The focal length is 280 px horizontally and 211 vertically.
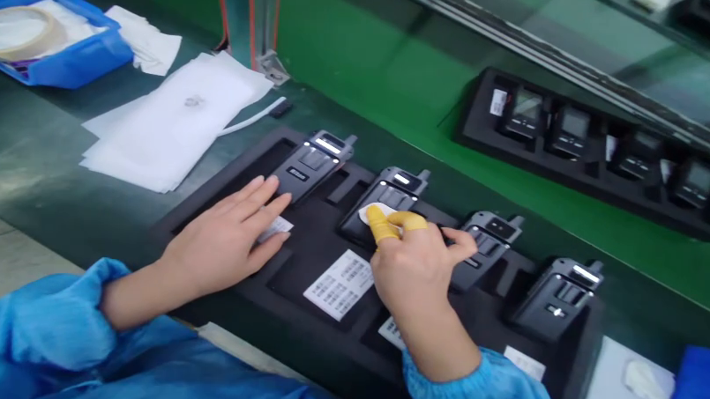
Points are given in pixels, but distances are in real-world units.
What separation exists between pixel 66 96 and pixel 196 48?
184mm

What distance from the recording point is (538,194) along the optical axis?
454 mm

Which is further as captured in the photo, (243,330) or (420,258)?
(243,330)

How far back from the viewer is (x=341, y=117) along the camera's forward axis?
1.272 ft

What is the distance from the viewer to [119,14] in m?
0.312

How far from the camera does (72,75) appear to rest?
272 millimetres

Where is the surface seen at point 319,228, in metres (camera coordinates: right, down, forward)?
(-0.043, 0.043, 0.340)

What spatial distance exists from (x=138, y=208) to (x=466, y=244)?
0.335 metres

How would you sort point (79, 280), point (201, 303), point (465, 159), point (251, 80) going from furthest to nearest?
point (465, 159)
point (251, 80)
point (201, 303)
point (79, 280)

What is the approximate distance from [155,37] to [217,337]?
0.500m

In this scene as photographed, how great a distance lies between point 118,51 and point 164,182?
0.750 feet

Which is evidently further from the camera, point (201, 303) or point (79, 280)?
point (201, 303)

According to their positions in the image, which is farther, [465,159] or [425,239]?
[465,159]

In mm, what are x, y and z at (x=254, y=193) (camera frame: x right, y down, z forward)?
(-107, -9, 291)

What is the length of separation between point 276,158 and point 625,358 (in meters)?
0.545

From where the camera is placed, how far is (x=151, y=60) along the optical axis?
326mm

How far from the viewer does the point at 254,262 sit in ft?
0.886

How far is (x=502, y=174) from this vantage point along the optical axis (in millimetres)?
448

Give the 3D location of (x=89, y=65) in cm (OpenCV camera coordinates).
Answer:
(-31.5, -20.9, 28.1)

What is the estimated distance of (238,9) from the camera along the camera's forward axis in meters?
0.262

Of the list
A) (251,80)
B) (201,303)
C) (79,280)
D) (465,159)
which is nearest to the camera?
(79,280)

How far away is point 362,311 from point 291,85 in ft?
1.268

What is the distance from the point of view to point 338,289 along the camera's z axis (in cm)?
32.9
